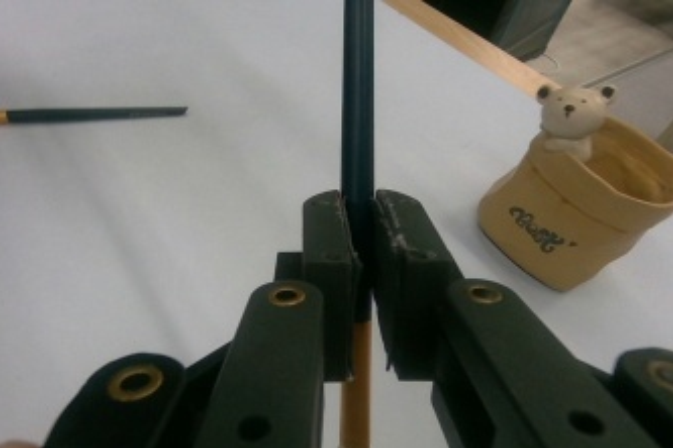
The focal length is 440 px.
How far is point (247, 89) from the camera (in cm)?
34.3
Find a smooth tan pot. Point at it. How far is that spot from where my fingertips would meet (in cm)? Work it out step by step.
Where the fingertips would meet: pixel (361, 275), depth ≈ 11.2 cm
Smooth tan pot: pixel (568, 210), depth ≈ 22.4 cm
Forward = object depth − fingertip depth = 22.4 − 11.2 = 11.2 cm
Right of the fingertips ≈ 11.6 cm
Down from the fingertips ≈ -2.5 cm
Distance = √(forward² + right² + down²) = √(11.2² + 11.6² + (-2.5)²) = 16.3 cm
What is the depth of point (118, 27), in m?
0.370
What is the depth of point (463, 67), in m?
0.424
